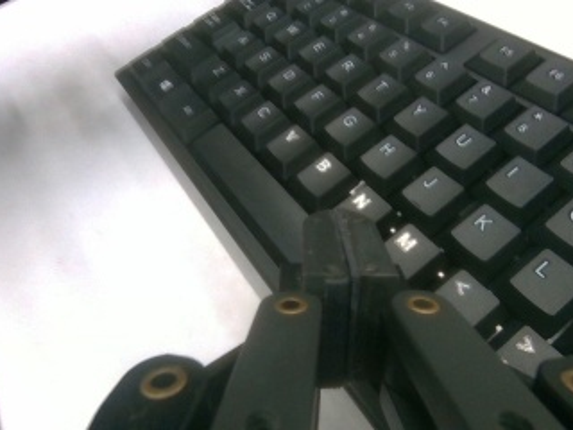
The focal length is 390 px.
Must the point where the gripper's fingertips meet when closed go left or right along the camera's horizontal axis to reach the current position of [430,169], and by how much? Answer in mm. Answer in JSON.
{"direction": "right", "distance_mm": 31}

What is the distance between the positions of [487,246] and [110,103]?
0.641ft

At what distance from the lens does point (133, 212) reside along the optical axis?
16.5 centimetres

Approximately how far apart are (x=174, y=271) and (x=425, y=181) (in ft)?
0.305

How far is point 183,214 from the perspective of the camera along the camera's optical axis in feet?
0.519

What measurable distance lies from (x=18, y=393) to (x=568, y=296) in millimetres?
168

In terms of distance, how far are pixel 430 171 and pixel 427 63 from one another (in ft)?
0.174

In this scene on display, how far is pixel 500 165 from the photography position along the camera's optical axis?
11.5 cm

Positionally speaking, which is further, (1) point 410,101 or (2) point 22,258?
(2) point 22,258

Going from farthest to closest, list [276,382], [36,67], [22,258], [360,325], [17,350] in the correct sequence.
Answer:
[36,67], [22,258], [17,350], [360,325], [276,382]

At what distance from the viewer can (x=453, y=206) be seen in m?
0.110

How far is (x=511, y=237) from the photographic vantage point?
0.329 feet

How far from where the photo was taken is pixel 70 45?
0.254 meters

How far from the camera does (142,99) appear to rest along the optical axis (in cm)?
18.1

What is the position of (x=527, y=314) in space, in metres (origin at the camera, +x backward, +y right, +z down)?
(-0.093, 0.059, 0.024)

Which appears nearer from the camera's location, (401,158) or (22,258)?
(401,158)

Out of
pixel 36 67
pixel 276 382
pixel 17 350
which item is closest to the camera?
pixel 276 382

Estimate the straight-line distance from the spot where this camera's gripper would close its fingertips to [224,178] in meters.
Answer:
0.048

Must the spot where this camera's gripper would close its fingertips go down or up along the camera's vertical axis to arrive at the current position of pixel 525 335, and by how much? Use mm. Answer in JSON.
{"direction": "down", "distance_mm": 22}

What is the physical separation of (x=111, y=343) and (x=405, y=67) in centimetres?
14.4

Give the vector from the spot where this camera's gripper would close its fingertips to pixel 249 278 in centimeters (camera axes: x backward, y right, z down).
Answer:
(-2.4, -2.5, 1.5)

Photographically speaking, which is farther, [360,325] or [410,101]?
[410,101]

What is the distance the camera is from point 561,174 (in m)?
0.108

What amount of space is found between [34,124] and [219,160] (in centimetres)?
13.5

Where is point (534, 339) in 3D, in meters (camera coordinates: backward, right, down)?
(-0.087, 0.057, 0.029)

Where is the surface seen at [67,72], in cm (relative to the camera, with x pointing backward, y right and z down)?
(-23.7, -13.1, -8.6)

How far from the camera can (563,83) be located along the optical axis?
0.396 feet
